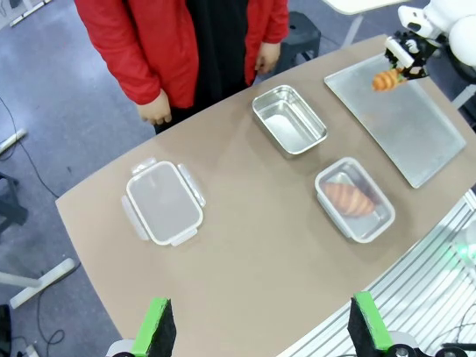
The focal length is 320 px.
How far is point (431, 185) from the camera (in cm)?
80.4
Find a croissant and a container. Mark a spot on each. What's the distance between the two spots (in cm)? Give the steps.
Croissant: pixel (348, 199), depth ~ 75.5 cm
Container: pixel (294, 127), depth ~ 80.1 cm
Difference in the image plane ~ 22.8 cm
Depth difference = 80.1 - 75.5 = 4.6 cm
Total distance = sqrt(difference in the image plane**2 + depth difference**2) = sqrt(22.8**2 + 4.6**2) = 23.3 cm
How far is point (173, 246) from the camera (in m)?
0.69
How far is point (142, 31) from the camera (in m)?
0.54
